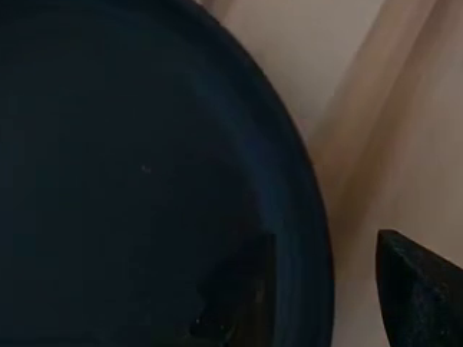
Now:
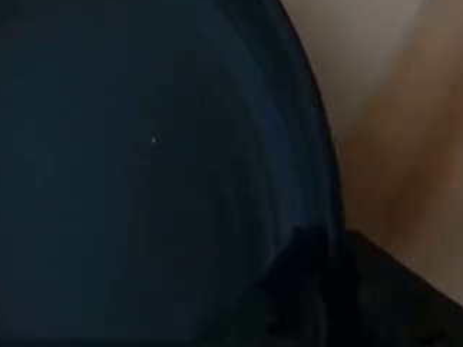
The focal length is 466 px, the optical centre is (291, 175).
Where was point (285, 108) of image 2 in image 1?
[273, 154]
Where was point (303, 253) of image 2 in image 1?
on the gripper
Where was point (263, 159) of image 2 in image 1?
[255, 196]
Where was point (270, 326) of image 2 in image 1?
on the gripper
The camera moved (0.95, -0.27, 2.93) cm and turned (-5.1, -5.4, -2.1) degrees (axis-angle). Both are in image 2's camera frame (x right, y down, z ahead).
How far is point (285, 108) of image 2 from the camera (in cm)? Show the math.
In image 1: (273, 154)
Lens distortion: small
With the camera's turn undone = (273, 154) rotated by (5.1, 5.4, 2.1) degrees = (319, 112)
Shift in x = 319 - 285 = 34 px
Pixels from centre = 319 - 291 = 28 px
Depth = (focal length * move right - pixels from centre * move ahead) / shift = (466 * 0.95 - 28 * 2.93) / 34 = (442.7 - 82.04) / 34 = 360.66 / 34 = 10.6 cm
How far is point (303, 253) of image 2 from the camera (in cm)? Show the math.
In image 1: it moves with the camera, so can't triangulate
Depth by eye ~ 9.1 cm
